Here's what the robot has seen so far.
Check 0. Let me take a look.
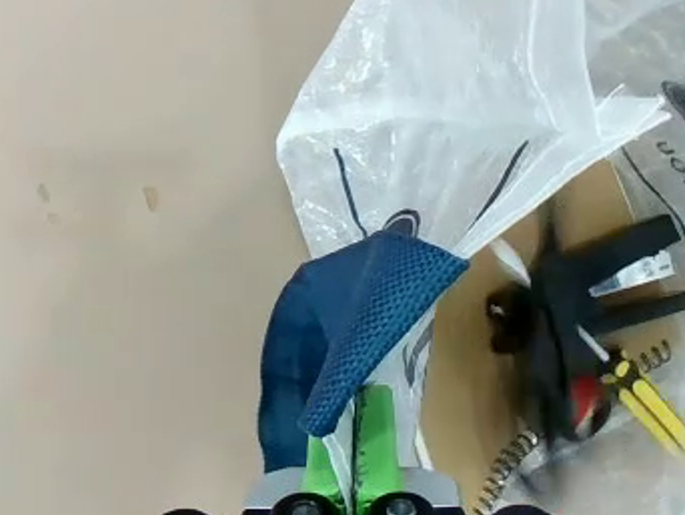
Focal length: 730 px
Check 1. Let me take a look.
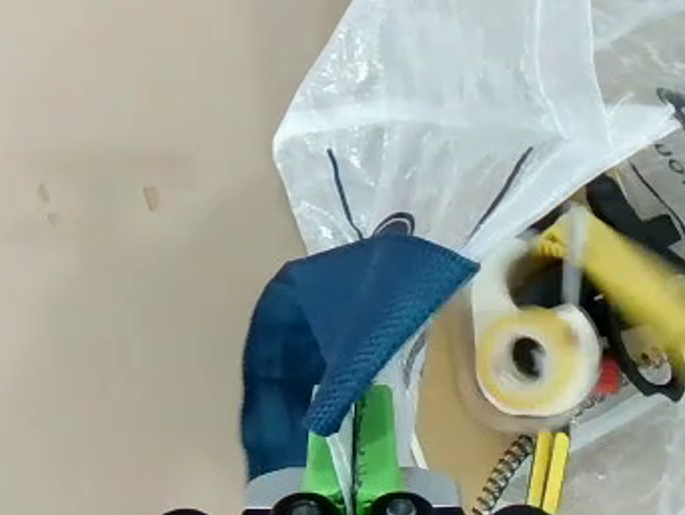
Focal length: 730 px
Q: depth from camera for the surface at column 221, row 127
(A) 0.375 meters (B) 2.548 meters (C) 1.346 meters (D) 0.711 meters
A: (A)
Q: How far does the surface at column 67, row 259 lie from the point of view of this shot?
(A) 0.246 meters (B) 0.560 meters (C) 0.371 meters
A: (C)
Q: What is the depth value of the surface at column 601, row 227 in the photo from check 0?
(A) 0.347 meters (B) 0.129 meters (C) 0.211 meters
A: (A)
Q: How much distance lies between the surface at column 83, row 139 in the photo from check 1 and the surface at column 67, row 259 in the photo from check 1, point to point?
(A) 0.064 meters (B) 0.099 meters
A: (A)
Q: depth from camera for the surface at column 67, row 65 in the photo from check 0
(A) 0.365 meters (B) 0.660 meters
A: (A)
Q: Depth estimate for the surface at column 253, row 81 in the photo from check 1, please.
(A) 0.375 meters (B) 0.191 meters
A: (A)
